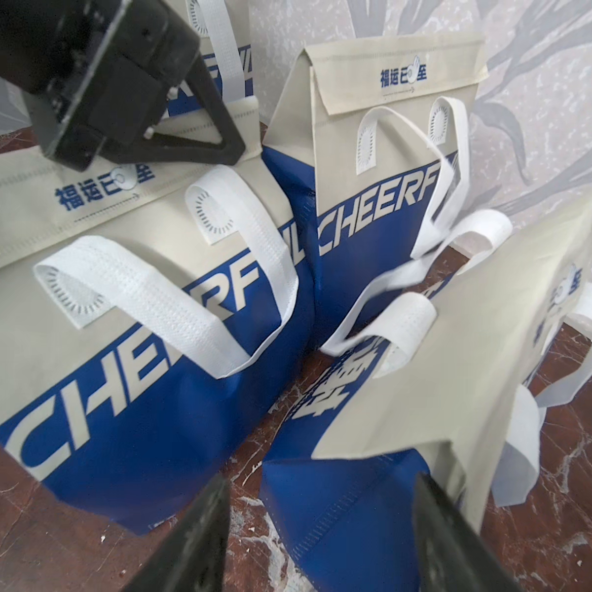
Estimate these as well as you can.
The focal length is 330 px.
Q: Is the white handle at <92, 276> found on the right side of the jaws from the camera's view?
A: no
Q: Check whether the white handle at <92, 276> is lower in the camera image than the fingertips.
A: no
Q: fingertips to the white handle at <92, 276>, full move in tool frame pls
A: left: 10.0 cm / up: 3.1 cm / forward: 7.0 cm
